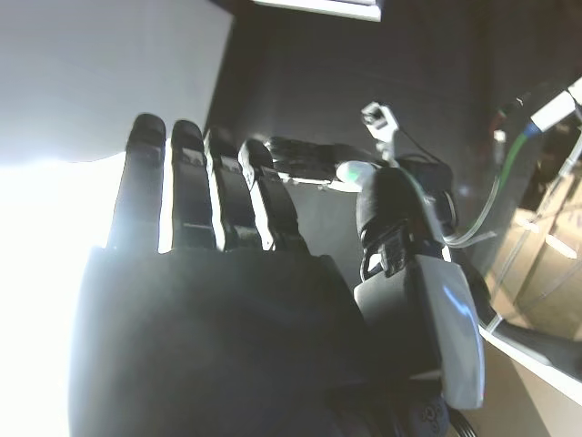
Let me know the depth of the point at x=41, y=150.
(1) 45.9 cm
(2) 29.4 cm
2
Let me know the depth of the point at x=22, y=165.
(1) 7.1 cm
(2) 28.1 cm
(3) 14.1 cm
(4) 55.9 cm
2
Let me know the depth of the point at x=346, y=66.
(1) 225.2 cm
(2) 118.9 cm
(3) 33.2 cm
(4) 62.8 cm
4
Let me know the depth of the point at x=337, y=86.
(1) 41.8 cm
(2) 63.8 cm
2
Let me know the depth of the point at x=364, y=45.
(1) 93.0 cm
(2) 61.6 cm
2
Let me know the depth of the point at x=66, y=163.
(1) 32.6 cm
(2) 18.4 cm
1
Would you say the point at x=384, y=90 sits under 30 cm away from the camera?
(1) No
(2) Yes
1
